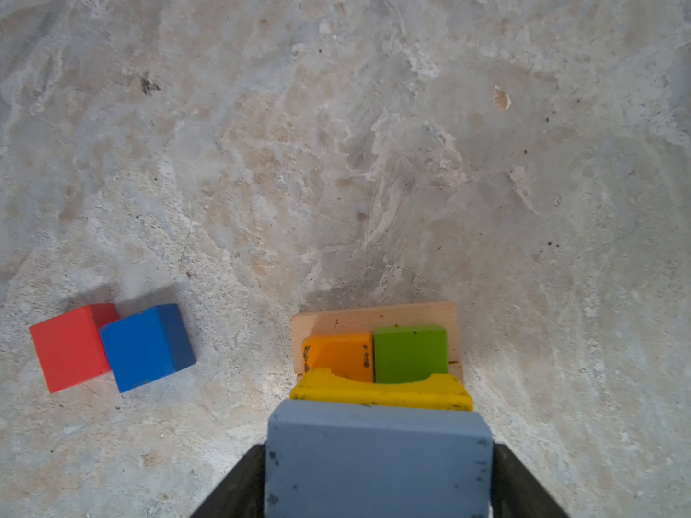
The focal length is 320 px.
Closer to the TCP: the light-blue brick seen at 376,471 or the small dark-blue wooden cube seen at 146,342?
The light-blue brick is closer.
Along the hand's own axes, what displacement gets it to the green brick seen at 411,350?
Roughly 1.5 cm to the right, 0.6 cm up and 4.2 cm forward.
I need to point straight at the orange brick seen at 344,354. How much left/right, how much up/down?
1.2 cm to the left and 0.4 cm up, roughly.
Calculate the gripper-frame translation, excluding approach, that aligns the gripper with the yellow brick seen at 440,392.
The move is 2.2 cm to the right and 0.9 cm up.
